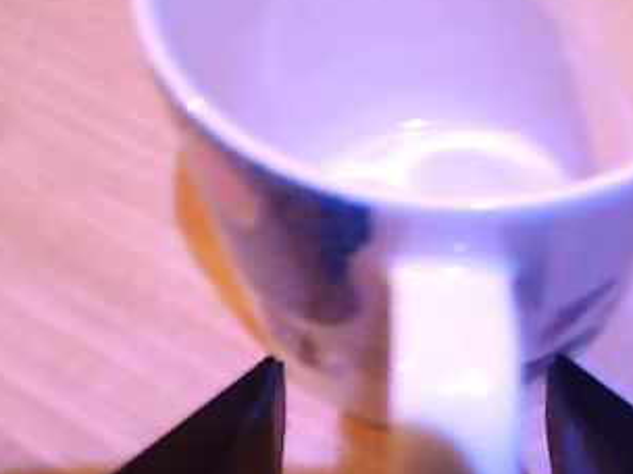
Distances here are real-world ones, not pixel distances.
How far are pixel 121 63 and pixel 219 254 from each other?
2.47 inches

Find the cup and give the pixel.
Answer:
(452, 80)

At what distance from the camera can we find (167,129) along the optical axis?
223mm

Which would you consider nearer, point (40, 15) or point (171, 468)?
point (171, 468)

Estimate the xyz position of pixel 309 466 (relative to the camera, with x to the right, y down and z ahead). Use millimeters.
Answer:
(-1, 42, 177)

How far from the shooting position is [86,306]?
0.20 m

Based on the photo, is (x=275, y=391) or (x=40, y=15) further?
(x=40, y=15)

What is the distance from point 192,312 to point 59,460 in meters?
0.04

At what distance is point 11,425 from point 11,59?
0.316 ft

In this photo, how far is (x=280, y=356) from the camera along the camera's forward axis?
0.622ft

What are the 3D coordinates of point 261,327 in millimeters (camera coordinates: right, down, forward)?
(-11, 18, 193)

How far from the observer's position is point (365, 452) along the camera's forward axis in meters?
0.18

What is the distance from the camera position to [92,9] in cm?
24.6

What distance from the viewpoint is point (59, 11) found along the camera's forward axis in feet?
0.81

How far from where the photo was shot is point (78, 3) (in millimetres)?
248

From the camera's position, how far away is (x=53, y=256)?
0.20m

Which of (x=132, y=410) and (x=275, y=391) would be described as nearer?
(x=275, y=391)

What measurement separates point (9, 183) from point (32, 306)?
3.3cm
